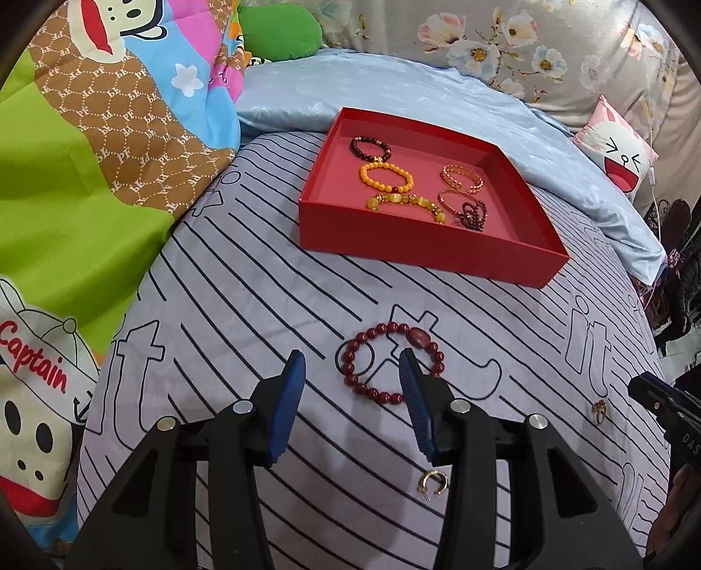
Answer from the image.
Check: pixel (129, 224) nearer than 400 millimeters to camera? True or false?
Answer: True
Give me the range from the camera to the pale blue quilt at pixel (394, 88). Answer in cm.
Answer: I'd estimate 47.4 centimeters.
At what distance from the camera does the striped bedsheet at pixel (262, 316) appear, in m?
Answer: Looks like 0.175 meters.
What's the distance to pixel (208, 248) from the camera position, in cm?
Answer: 20.2 centimeters or so.
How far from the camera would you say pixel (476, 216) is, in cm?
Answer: Roughly 24.7 centimeters.
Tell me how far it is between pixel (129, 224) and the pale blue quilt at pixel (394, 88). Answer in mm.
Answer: Looks like 566 millimeters.
